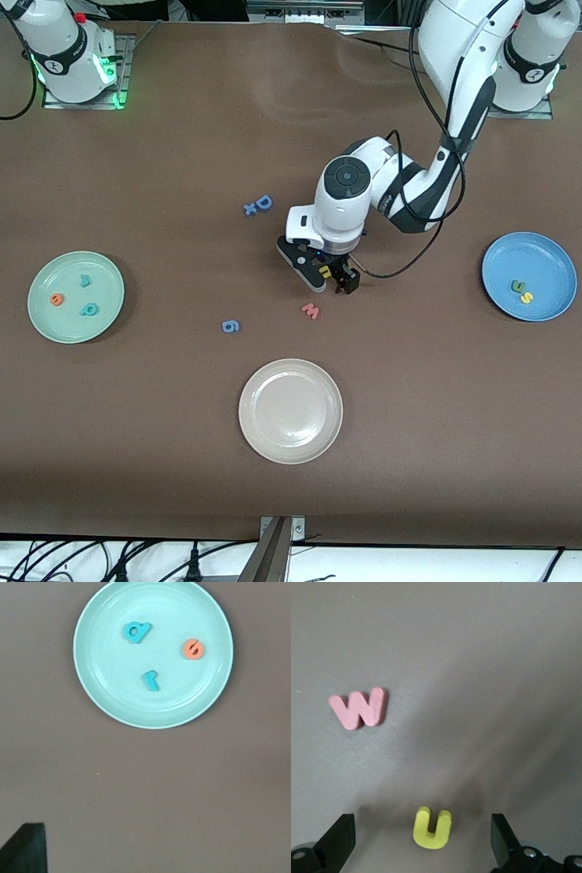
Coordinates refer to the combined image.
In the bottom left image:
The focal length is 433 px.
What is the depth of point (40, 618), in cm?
55.3
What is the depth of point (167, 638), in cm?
55.4
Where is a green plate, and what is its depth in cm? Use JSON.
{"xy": [108, 682], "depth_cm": 55.9}
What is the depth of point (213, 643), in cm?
55.0
